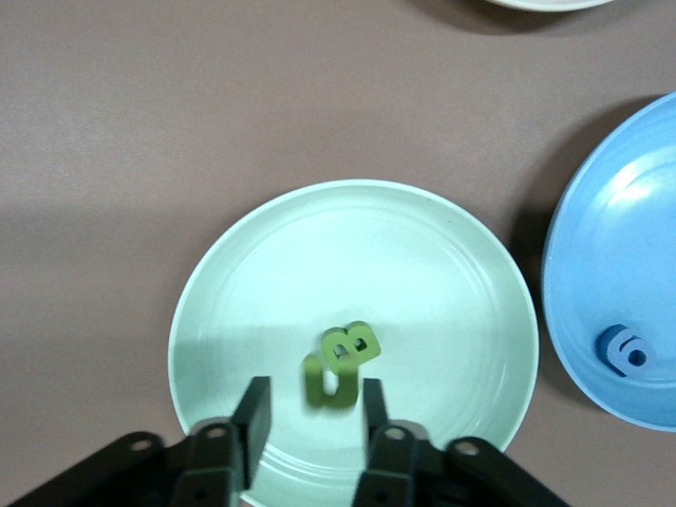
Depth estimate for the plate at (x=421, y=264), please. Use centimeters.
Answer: 23.0cm
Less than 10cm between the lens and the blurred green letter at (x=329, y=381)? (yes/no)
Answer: no
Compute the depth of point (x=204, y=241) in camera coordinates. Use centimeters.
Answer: 22.8cm
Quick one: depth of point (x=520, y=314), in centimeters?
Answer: 22.0cm
